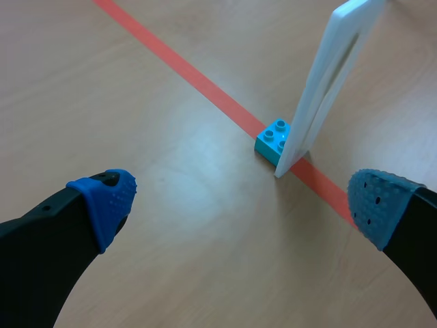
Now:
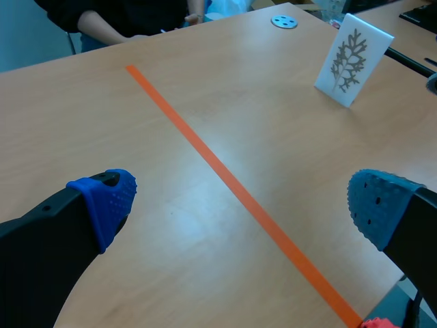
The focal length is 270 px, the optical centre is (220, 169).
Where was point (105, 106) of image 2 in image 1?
[43, 36]
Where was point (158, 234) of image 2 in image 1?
[147, 214]
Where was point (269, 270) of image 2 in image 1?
[326, 248]
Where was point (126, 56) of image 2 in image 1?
out of view
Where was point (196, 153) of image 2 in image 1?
[187, 86]
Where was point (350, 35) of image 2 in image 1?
out of view
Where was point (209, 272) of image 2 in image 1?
[235, 264]
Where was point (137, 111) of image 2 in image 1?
[92, 36]
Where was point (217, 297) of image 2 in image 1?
[253, 302]
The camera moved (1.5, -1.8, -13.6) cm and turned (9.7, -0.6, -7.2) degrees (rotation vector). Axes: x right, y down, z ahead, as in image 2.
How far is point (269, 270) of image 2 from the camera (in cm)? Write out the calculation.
Same point in image 1: (326, 248)
Lens distortion: small
Without the rotation = (326, 248) rotated by (-9.7, 0.6, 7.2) degrees = (323, 315)
Shift in x = 323 - 269 = 54 px
Pixels from centre = 323 - 220 = 103 px
Depth = (focal length * move right - pixels from centre * move ahead) / shift = (270 * 1.5 - 103 * (-13.6)) / 54 = (405 - (-1400.8)) / 54 = 1805.8 / 54 = 33.4 cm
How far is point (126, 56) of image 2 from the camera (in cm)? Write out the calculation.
Same point in image 1: out of view, so can't triangulate
Depth ≈ 59.8 cm
